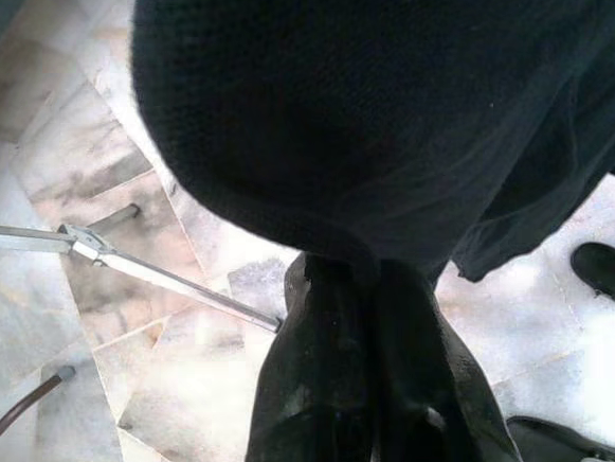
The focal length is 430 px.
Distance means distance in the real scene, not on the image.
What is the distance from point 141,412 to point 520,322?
74.0 centimetres

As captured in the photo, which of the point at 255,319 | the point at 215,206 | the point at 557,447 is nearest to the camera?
the point at 215,206

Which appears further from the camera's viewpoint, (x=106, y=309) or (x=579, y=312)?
(x=106, y=309)

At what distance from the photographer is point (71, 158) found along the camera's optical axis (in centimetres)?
108.9

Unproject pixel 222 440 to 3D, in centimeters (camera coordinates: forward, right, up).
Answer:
(81.7, -15.9, -39.5)

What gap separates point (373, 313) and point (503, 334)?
705 mm

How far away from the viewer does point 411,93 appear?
64mm

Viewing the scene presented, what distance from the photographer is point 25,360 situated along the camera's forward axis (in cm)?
99.7

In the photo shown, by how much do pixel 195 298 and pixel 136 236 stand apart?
1.079ft

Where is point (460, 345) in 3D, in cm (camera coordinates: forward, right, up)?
(6.7, 2.4, -1.8)

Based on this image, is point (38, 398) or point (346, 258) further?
point (38, 398)

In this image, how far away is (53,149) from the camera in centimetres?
111.5

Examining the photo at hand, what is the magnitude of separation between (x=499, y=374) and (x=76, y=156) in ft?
3.464

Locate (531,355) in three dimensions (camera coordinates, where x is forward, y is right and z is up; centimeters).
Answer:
(66.6, 35.3, -19.6)

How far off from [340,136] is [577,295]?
741 mm

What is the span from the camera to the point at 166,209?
96.5cm

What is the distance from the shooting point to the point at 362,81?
6.0 cm

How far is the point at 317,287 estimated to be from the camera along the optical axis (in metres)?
0.071

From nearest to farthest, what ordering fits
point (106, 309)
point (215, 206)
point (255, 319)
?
point (215, 206), point (255, 319), point (106, 309)

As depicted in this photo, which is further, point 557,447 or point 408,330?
point 557,447

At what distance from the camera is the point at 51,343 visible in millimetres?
984

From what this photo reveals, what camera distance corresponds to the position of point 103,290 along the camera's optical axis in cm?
97.0
